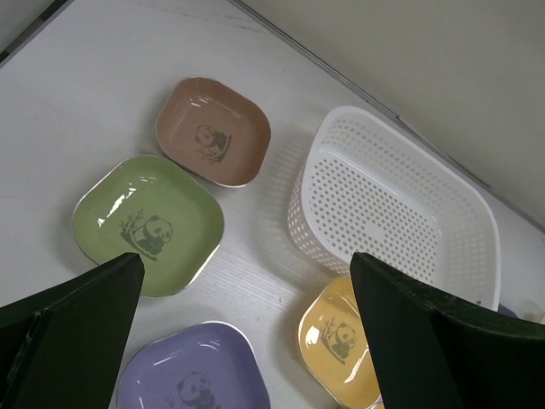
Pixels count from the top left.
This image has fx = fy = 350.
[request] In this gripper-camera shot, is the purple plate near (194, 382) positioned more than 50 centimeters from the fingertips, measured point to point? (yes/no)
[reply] no
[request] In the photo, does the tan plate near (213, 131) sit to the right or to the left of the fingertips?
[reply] left
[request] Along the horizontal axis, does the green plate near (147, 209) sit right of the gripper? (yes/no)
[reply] no
